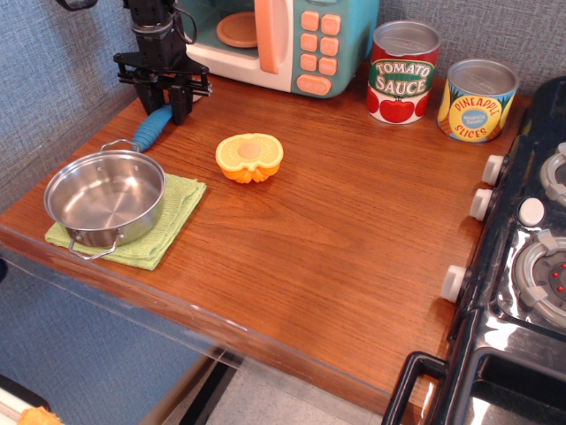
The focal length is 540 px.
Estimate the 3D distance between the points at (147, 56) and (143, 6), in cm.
5.2
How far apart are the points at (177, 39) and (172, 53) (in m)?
0.016
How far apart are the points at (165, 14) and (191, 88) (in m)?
0.074
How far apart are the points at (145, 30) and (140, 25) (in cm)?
0.9
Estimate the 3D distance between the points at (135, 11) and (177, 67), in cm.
6.6
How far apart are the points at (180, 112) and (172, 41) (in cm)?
7.1
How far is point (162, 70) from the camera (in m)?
0.531
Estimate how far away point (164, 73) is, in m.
0.532
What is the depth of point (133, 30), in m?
0.499
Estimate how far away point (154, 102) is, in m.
0.576
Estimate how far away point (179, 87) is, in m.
0.538
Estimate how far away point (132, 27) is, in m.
0.500
